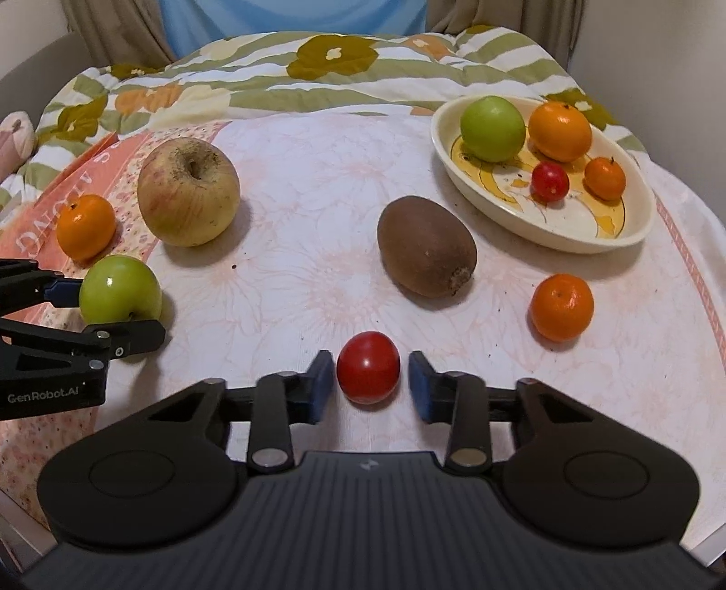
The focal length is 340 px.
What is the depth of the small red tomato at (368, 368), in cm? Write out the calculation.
Physical span: about 3.4 cm
Edge pixels: (368, 331), (368, 405)
Span in pixels = 405 - 331 = 74 px
Depth = focal length * physical span / span in pixels = 340 * 3.4 / 74 = 15.6 cm
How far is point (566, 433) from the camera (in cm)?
5.9
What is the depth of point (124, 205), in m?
0.251
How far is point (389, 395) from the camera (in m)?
0.159
